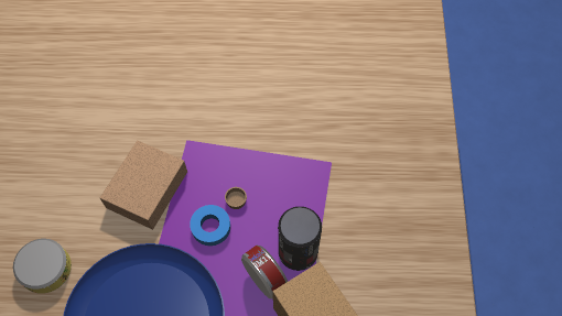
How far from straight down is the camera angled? 28°
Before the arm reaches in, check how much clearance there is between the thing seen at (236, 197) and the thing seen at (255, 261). 3.6 inches
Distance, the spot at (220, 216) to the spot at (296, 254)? 6.6 inches
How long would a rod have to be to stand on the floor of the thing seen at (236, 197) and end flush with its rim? 0.5 inches
